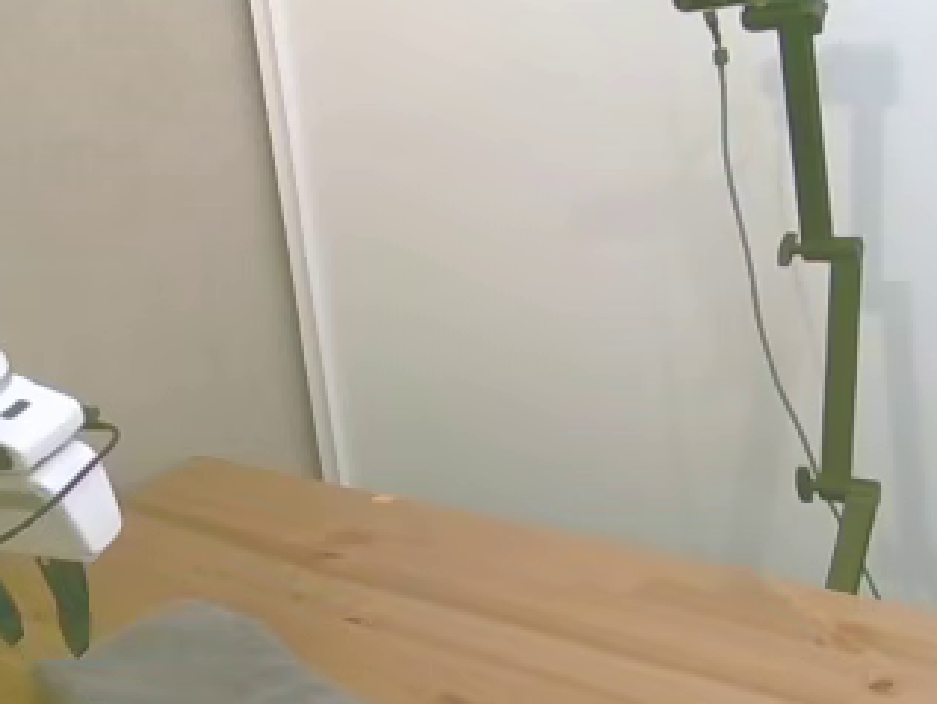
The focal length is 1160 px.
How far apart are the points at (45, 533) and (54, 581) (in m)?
0.050
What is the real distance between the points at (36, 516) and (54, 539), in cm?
2.0
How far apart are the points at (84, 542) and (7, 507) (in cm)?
6.5
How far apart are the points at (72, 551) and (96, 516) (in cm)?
2.9
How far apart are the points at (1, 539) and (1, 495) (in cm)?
3.8
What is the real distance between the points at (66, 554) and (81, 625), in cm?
8.9
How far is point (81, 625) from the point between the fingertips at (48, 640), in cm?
4.6
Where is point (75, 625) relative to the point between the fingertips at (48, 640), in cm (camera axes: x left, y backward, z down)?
-2.9, 3.5, -2.0
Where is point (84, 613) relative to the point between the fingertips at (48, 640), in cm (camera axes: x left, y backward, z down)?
-3.3, 2.8, -2.7
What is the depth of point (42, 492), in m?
0.740
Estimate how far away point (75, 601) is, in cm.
82.1
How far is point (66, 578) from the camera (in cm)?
80.8
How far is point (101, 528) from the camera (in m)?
0.766
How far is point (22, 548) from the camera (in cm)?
79.1
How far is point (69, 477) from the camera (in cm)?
75.0
